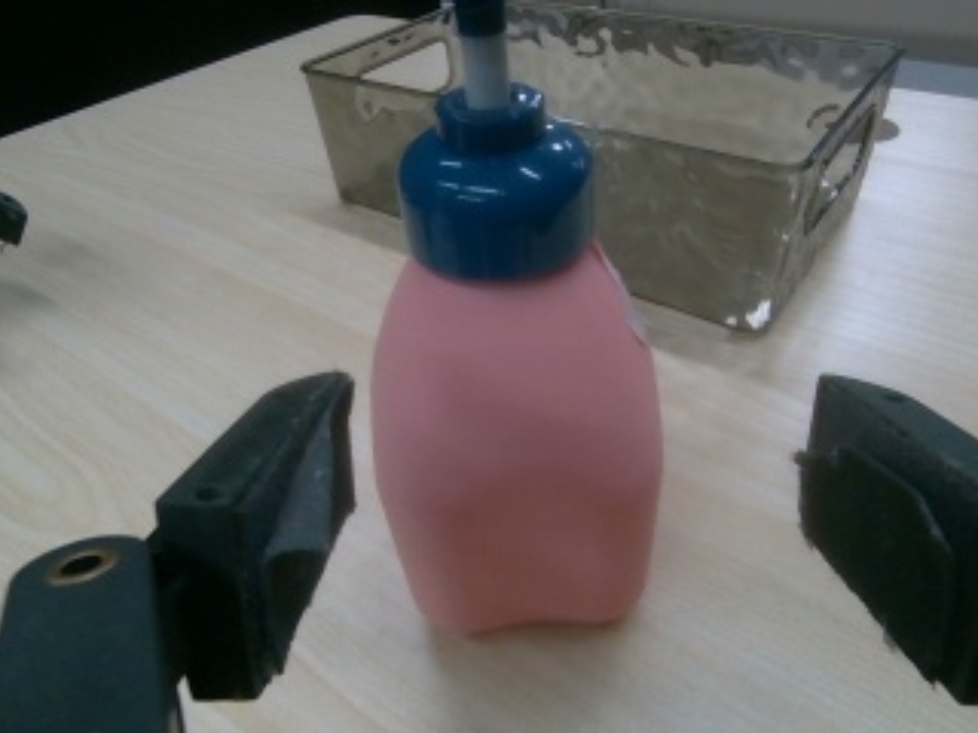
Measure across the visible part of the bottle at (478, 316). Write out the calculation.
Physical span ≈ 5.2 cm
Endpoints: (383, 323), (627, 306)
Span in pixels = √((627 - 383)² + (323 - 306)²) = 245 px
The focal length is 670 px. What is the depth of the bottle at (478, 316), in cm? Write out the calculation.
Distance = focal length · physical span / span in pixels = 670 · 5.2 / 245 = 14.2 cm
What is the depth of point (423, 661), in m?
0.189
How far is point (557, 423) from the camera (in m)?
0.137
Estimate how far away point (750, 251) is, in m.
0.255
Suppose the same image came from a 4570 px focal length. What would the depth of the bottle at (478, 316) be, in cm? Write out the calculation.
Distance = focal length · physical span / span in pixels = 4570 · 5.2 / 245 = 97.0 cm
